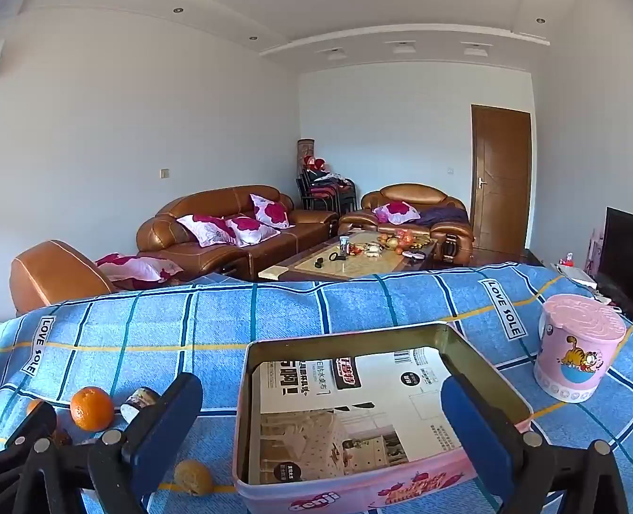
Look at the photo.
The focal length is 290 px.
Question: Are the camera and the spot at pixel (182, 192) separated by more than 1 meter?
Options: Yes | No
Answer: Yes

Question: What's the z-distance of the spot at pixel (319, 83) from the camera?
Options: 8.51 meters | 1.94 meters | 4.07 meters | 0.93 meters
Answer: 4.07 meters

Question: Looking at this photo, is the spot at pixel (534, 212) or the spot at pixel (151, 330) farther from where the picture was taken?
Options: the spot at pixel (534, 212) | the spot at pixel (151, 330)
Answer: the spot at pixel (534, 212)

Question: The spot at pixel (122, 258) vs the spot at pixel (424, 119), which is nearer the lens?
Options: the spot at pixel (424, 119) | the spot at pixel (122, 258)
Answer: the spot at pixel (122, 258)

Question: Could you estimate how far the spot at pixel (515, 203) is from the camera?
Options: 3.36 meters | 1.00 meters | 0.55 meters | 1.84 meters
Answer: 3.36 meters

Question: Estimate the distance that separates the spot at pixel (151, 330) and the spot at pixel (182, 192).
Options: 0.67 meters | 2.67 meters | 1.34 meters | 0.34 meters
Answer: 2.67 meters

